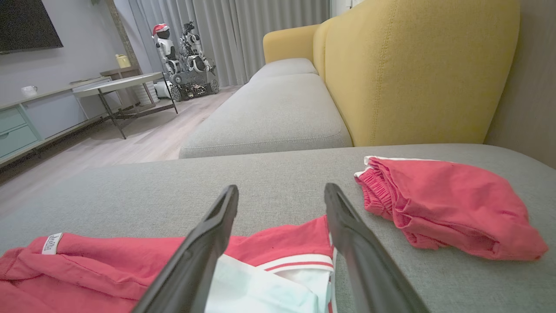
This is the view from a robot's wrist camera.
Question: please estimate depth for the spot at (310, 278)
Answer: 19.2 centimeters

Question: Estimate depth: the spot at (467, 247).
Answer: 20.2 centimeters

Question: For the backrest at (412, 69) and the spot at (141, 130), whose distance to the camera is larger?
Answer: The spot at (141, 130)

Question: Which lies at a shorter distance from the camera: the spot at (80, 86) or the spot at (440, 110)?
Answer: The spot at (440, 110)

